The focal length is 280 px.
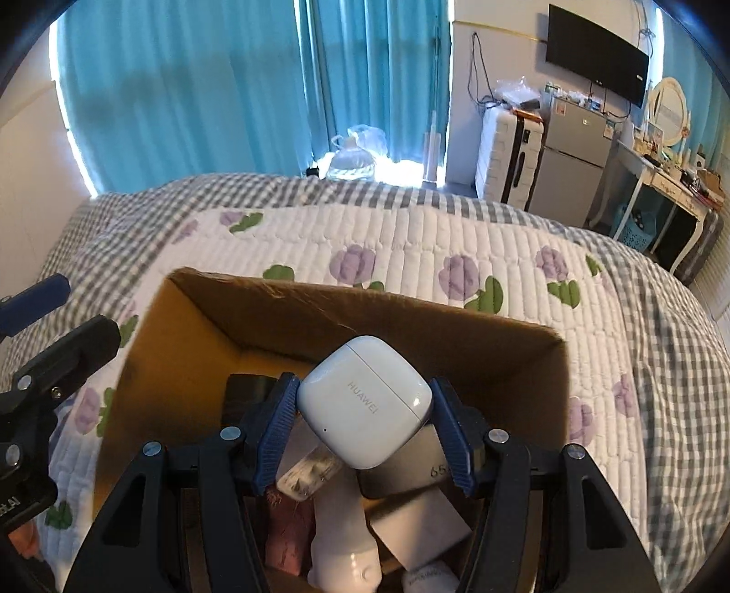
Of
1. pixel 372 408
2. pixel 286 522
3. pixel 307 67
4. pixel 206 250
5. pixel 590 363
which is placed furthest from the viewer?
pixel 307 67

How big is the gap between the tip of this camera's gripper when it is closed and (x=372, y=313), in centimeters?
3.4

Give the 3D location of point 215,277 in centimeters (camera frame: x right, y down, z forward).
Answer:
(-7.8, -1.6, 13.2)

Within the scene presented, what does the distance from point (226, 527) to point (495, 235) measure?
311 mm

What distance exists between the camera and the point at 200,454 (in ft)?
0.205

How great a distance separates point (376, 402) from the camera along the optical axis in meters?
0.101

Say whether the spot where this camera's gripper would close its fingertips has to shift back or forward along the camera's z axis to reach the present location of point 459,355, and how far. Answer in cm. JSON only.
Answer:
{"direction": "forward", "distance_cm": 2.0}

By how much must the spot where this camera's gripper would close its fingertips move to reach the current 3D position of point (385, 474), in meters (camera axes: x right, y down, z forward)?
(0.011, 0.062, 0.015)

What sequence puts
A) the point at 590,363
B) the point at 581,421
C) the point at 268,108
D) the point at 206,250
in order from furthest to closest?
1. the point at 268,108
2. the point at 206,250
3. the point at 590,363
4. the point at 581,421

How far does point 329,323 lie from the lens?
0.481 feet

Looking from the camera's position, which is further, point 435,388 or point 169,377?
point 169,377

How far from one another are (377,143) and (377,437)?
5.886 ft

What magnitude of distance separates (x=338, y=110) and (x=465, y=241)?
1.909 metres

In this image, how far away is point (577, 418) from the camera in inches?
6.69

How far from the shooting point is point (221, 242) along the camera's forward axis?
295 mm

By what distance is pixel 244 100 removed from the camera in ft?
3.289

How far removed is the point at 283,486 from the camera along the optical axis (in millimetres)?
130

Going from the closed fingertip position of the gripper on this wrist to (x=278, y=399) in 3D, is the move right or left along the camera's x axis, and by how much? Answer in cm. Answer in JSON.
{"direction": "left", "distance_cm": 3.2}

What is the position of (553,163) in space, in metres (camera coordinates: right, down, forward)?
(0.989, -0.754, 1.088)

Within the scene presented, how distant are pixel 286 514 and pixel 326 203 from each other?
0.318 m

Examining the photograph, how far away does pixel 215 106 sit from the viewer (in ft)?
2.822

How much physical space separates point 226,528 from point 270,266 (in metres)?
0.255

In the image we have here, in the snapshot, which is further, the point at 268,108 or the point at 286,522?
the point at 268,108

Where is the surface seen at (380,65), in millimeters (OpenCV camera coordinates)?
(102, -1559, 1318)

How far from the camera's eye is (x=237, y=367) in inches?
8.46

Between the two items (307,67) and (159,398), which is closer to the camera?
(159,398)

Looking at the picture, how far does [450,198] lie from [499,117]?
3.892ft
